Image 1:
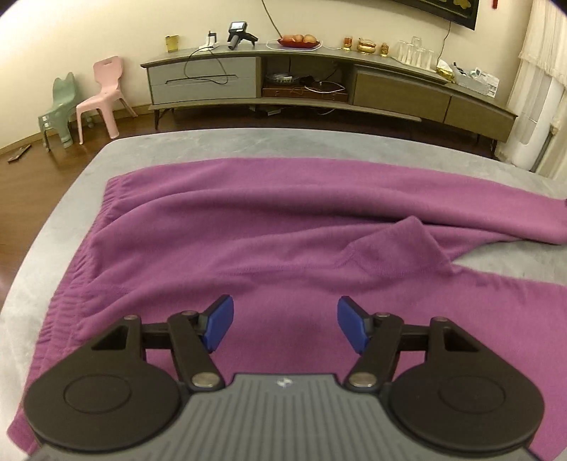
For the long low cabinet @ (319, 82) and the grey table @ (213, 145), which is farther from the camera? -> the long low cabinet
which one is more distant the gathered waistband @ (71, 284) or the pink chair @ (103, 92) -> the pink chair
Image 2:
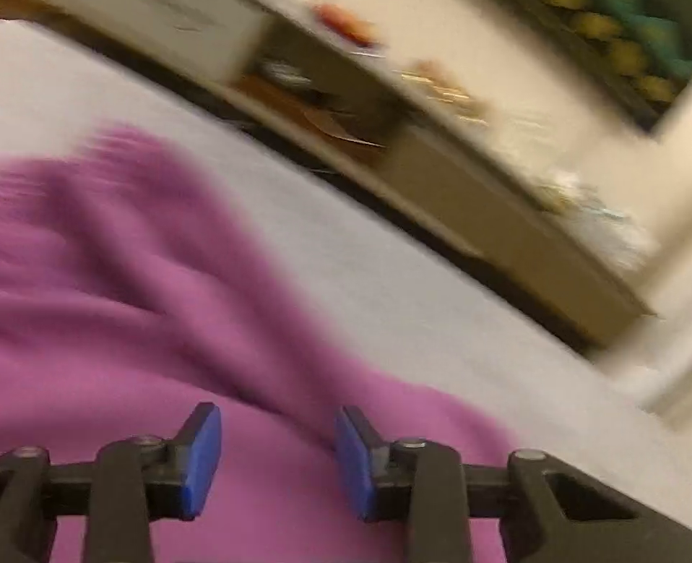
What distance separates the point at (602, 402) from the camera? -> approximately 59.1cm
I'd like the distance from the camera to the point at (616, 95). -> approximately 159.5cm
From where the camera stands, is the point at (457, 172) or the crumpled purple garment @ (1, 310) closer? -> the crumpled purple garment @ (1, 310)
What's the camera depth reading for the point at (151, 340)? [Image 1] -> approximately 8.5cm
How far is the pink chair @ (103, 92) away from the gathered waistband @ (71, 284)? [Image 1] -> approximately 185.6cm
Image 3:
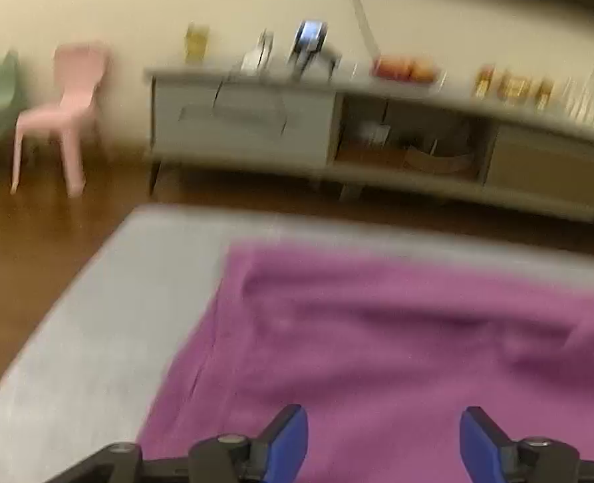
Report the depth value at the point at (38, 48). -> approximately 183.9cm
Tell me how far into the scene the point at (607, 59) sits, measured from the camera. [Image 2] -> approximately 152.4cm
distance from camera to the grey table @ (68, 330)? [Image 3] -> approximately 36.7cm
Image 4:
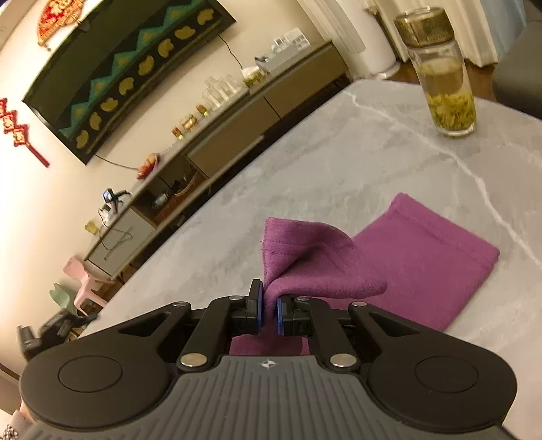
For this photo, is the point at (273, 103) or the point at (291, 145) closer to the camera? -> the point at (291, 145)
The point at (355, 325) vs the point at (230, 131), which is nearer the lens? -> the point at (355, 325)
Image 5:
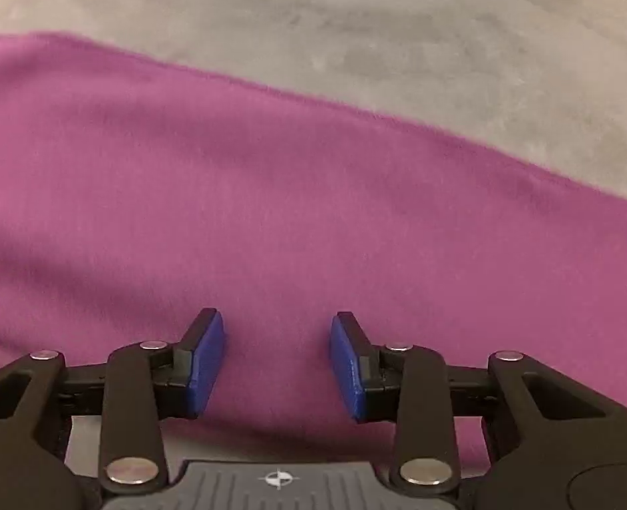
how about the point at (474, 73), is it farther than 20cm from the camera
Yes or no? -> yes
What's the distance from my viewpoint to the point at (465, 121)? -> approximately 30.2cm
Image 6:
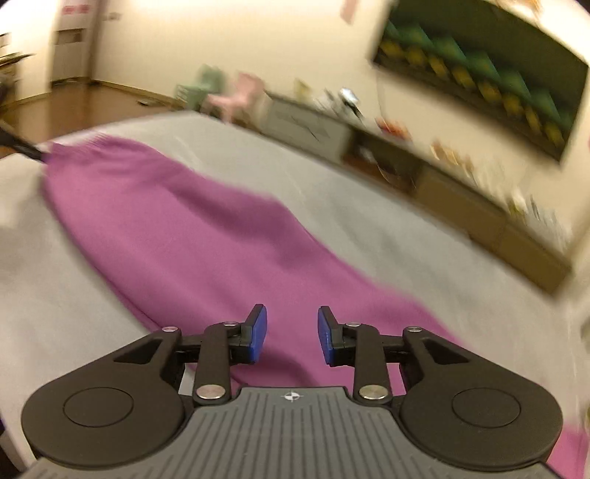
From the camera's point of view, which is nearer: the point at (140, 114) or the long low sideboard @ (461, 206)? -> the long low sideboard @ (461, 206)
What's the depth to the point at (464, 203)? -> approximately 127.4cm
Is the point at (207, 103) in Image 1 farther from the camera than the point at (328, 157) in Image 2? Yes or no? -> no
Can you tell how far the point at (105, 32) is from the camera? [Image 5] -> approximately 34.5cm
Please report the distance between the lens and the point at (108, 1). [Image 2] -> approximately 123.4cm
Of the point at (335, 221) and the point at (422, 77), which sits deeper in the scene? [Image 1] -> the point at (422, 77)
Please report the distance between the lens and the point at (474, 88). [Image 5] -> approximately 32.3cm
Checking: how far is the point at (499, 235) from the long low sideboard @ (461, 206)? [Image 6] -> approximately 28.1cm
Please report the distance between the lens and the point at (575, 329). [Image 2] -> approximately 178.3cm
